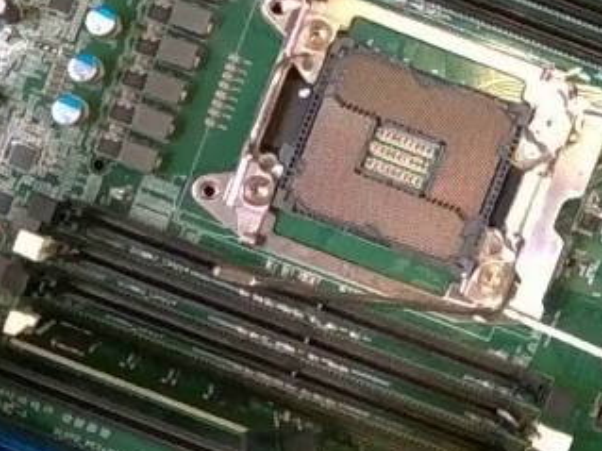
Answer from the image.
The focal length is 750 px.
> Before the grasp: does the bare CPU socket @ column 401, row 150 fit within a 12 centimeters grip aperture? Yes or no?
Yes
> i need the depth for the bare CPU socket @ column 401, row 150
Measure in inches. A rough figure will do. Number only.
8
